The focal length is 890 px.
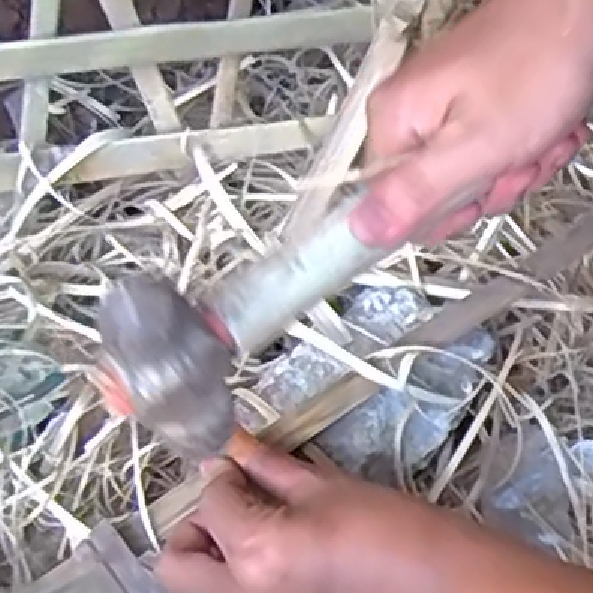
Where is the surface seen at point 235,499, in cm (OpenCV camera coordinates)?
(-2.4, 7.9, 35.0)

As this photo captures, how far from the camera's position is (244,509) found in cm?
34.1

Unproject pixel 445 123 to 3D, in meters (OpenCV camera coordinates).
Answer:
(0.051, -0.059, 0.298)

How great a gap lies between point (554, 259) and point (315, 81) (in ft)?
0.722

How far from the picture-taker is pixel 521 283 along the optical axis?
1.497 ft

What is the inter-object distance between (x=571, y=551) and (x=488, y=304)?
12.8 centimetres

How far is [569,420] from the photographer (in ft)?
1.633

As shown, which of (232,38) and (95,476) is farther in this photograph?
(232,38)

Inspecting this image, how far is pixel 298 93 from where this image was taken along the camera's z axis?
622mm

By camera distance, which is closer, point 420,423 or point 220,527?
point 220,527

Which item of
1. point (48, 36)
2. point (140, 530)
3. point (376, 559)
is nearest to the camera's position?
point (376, 559)

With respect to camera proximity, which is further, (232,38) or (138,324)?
(232,38)

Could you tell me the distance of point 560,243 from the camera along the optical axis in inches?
18.56

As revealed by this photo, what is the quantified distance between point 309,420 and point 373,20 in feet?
0.759

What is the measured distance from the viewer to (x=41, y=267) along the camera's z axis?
1.650ft

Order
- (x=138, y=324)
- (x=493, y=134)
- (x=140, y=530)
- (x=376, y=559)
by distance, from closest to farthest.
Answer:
(x=138, y=324) < (x=493, y=134) < (x=376, y=559) < (x=140, y=530)

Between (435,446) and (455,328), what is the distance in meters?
0.061

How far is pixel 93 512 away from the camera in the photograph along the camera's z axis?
17.07 inches

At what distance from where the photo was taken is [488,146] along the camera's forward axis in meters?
0.292

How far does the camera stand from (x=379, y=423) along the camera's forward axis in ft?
1.428

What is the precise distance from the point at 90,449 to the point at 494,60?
26.2cm

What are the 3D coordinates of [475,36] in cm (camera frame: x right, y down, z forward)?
(6.0, -8.8, 29.6)

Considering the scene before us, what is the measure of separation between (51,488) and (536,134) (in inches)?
10.87
